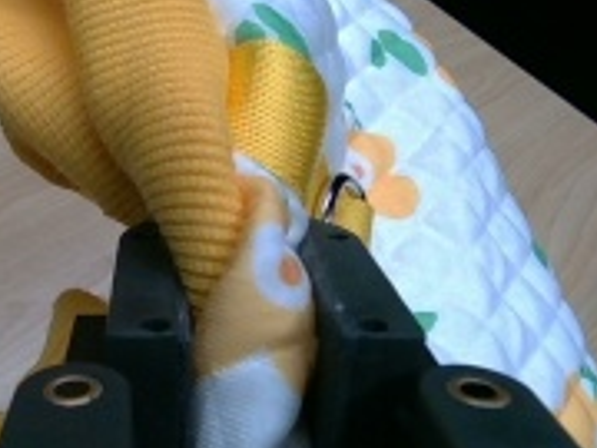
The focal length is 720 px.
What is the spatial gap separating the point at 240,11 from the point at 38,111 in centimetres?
3.4

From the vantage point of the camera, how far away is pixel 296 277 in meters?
0.089

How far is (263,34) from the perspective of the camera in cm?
10.3

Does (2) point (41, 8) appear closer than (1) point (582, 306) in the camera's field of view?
Yes

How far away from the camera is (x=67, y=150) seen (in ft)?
0.299

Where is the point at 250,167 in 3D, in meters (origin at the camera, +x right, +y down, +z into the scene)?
(-0.006, -0.007, 0.094)

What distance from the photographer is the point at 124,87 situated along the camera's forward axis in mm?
85

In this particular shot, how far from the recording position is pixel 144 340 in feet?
0.243

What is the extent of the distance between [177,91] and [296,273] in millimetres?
26

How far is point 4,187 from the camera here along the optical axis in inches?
12.99

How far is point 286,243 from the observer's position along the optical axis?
0.091 meters

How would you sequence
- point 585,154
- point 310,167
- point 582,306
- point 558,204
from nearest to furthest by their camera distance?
point 310,167, point 582,306, point 558,204, point 585,154

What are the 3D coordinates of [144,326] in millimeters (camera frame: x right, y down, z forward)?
(-17, 11, 77)

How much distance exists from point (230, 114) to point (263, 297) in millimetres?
28

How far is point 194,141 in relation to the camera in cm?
8.5

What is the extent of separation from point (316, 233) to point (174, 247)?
2.3cm

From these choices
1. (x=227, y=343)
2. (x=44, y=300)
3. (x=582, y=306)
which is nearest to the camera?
(x=227, y=343)

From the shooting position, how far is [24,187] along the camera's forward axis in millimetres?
334

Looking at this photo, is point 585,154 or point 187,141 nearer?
point 187,141

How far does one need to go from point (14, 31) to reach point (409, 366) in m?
0.063

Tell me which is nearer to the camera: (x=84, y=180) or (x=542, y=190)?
(x=84, y=180)

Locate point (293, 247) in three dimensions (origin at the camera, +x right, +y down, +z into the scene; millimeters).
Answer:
(-1, 3, 97)
